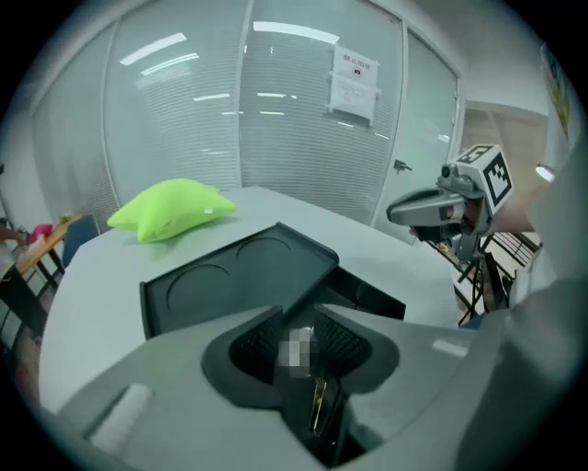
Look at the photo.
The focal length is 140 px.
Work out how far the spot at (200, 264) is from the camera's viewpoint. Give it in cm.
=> 17.2 cm
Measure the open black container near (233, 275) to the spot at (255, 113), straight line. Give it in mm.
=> 863 mm
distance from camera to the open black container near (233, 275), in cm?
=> 16.5 cm
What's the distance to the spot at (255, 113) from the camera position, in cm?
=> 60.3 cm
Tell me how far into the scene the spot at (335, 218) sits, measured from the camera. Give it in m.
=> 0.489 m
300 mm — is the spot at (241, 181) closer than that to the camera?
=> no
